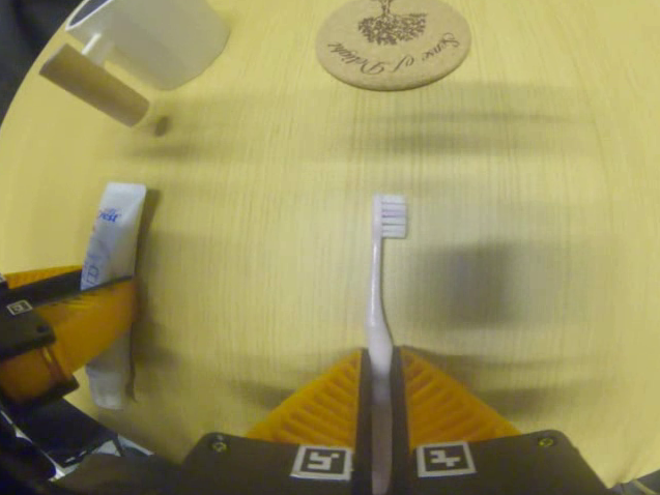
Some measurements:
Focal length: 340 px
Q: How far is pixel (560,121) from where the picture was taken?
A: Close to 135 mm.
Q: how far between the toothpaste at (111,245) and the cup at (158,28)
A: Straight line: 154 mm.
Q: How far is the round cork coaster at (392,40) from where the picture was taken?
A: Maybe 162 mm.
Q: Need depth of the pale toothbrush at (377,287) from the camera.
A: 155 mm, roughly.
